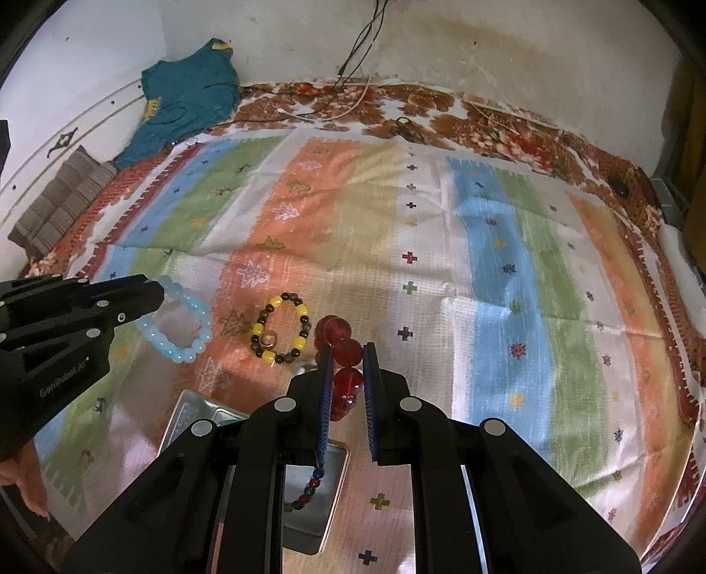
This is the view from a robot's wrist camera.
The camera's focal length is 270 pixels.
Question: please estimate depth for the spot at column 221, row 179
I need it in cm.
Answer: Approximately 45.9 cm.

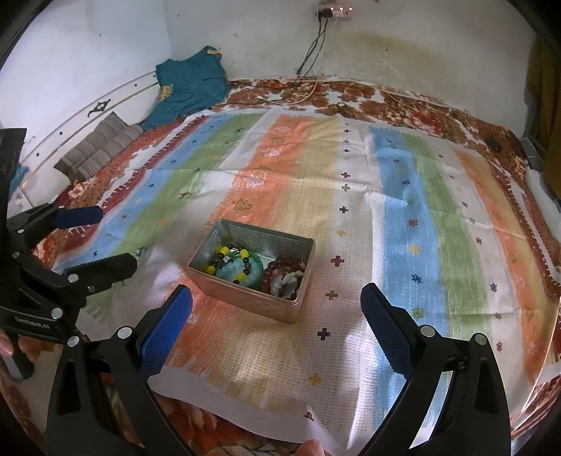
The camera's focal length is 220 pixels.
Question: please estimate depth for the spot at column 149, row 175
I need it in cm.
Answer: Approximately 50.7 cm.

